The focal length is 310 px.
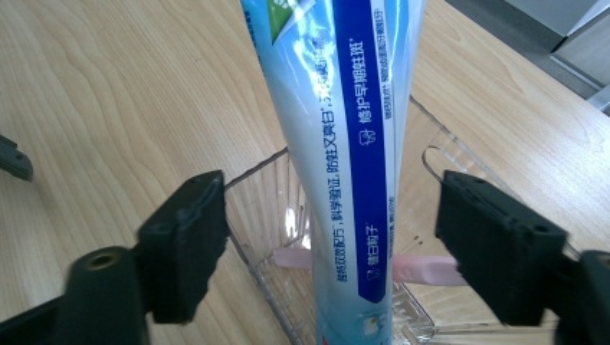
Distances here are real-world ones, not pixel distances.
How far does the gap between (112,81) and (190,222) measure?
26.7 centimetres

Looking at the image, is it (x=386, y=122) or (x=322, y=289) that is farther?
(x=322, y=289)

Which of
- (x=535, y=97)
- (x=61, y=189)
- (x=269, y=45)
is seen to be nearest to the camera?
(x=269, y=45)

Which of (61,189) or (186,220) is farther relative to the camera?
(61,189)

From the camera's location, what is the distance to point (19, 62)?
28.0 cm

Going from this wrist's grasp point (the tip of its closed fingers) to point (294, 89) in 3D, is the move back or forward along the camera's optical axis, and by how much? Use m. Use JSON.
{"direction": "back", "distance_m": 0.020}

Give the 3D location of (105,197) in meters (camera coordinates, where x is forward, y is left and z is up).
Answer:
(0.221, 0.141, -0.017)

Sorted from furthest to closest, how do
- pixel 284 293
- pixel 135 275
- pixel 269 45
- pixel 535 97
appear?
1. pixel 535 97
2. pixel 284 293
3. pixel 269 45
4. pixel 135 275

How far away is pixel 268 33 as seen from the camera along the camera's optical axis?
3.54 inches

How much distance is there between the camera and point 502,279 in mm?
71

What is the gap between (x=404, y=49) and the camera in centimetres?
9.3

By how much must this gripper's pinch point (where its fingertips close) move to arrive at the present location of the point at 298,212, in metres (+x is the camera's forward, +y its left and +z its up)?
(0.061, 0.012, -0.013)

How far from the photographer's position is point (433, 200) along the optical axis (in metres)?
0.149

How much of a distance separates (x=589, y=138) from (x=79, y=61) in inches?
18.39

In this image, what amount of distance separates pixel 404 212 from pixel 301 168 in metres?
0.088

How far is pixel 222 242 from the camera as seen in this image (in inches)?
3.54

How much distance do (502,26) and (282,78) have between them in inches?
63.42

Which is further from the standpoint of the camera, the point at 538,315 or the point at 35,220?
the point at 35,220

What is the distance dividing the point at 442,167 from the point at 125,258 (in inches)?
4.75

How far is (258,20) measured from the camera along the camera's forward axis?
90 mm

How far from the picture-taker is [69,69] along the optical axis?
280 mm

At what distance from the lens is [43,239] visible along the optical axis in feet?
0.671

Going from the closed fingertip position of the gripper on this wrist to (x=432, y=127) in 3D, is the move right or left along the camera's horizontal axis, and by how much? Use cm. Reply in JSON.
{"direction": "right", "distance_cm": 4.3}

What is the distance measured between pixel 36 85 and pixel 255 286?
0.259 meters

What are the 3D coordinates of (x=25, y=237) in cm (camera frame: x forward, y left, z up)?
(20.4, 18.3, -4.3)

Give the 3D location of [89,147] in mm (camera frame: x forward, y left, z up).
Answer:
(241, 166, 20)

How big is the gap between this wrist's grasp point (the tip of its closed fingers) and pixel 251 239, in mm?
70
